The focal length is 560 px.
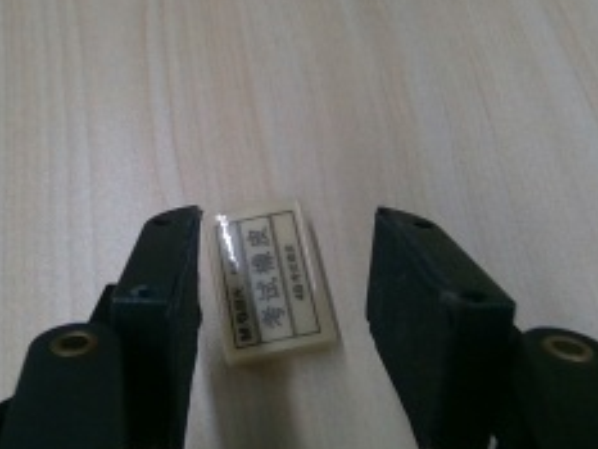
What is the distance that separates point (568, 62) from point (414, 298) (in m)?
0.103

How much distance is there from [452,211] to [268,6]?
0.253 feet

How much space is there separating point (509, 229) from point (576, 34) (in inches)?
2.38

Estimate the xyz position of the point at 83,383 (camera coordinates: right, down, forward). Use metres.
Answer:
(-0.023, 0.017, 0.059)

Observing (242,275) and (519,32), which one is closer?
(242,275)

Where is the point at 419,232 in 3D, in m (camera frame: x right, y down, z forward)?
(0.018, 0.001, 0.090)

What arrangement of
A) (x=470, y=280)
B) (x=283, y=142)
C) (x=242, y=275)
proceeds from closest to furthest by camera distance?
(x=470, y=280) < (x=242, y=275) < (x=283, y=142)

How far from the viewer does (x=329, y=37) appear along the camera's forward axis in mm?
155

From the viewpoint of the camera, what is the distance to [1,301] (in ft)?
0.415

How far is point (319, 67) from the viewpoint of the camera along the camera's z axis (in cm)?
15.1

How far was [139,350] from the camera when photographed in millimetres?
70

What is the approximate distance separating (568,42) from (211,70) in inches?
3.74

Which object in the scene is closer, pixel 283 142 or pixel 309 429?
pixel 309 429

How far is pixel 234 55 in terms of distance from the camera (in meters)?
0.152

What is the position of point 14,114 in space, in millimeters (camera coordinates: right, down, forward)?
(-78, -30, 144)

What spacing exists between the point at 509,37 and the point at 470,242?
2.38 inches

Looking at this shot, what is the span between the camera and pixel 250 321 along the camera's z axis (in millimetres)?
115

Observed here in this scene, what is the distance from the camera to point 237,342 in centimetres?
11.4

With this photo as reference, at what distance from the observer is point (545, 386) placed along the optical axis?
64mm

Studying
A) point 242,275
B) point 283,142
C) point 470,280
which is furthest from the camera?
point 283,142

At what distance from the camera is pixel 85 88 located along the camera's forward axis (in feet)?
0.483

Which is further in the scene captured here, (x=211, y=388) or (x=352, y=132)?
(x=352, y=132)

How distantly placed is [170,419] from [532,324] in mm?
88
